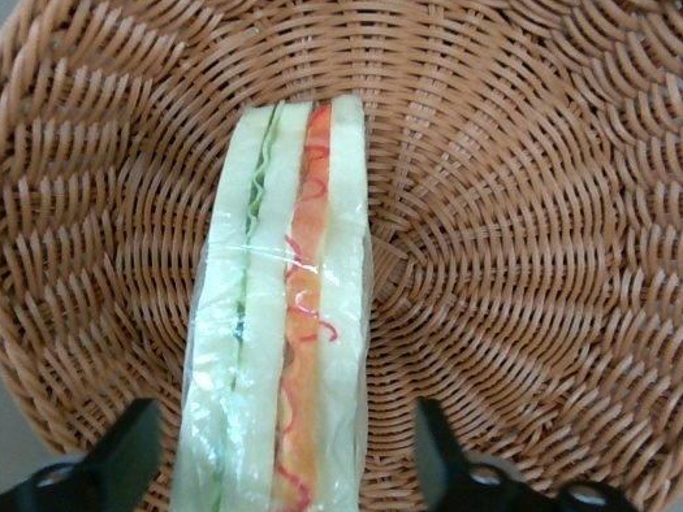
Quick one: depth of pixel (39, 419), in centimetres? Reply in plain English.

From the lens, pixel (39, 419) is about 20.5 centimetres away.

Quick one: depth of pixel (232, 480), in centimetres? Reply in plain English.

From the lens, pixel (232, 480) is about 12.8 centimetres away.

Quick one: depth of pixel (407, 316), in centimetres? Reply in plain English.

From the lens, pixel (407, 316) is about 22.6 centimetres away.

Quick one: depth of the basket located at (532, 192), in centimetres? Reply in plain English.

From the lens, the basket located at (532, 192) is about 20.7 centimetres away.

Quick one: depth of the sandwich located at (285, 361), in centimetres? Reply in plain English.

From the lens, the sandwich located at (285, 361) is about 14.0 centimetres away.

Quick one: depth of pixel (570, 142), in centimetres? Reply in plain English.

From the lens, pixel (570, 142) is about 20.2 centimetres away.

